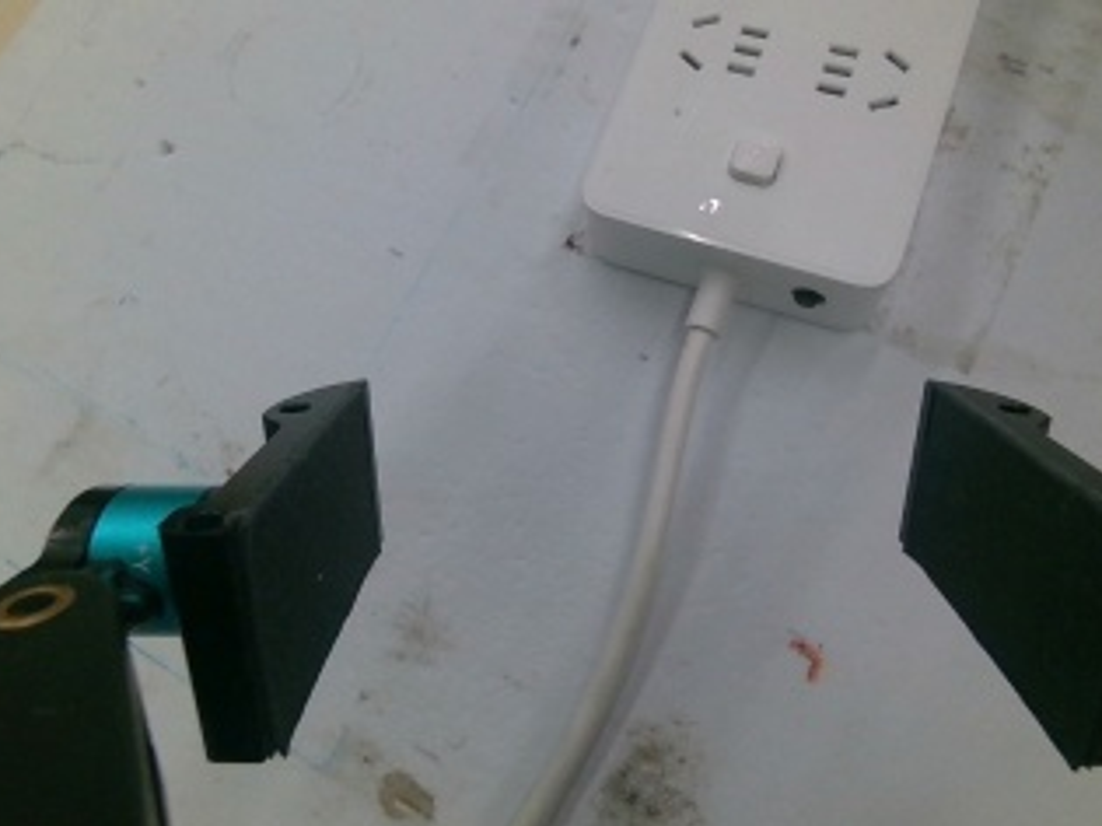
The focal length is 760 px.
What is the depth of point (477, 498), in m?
0.213
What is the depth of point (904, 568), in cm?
19.2
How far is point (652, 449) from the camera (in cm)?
21.0
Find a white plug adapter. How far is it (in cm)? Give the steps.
Position in the image: (757, 176)
Edge pixels: (628, 84), (924, 170)
Span in pixels = √((924 − 628)² + (170 − 84)²) = 308 px
Actual span ≈ 8.2 cm
Distance from the camera = focal length × actual span ÷ span in pixels = 760 × 8.2 ÷ 308 = 20.2 cm
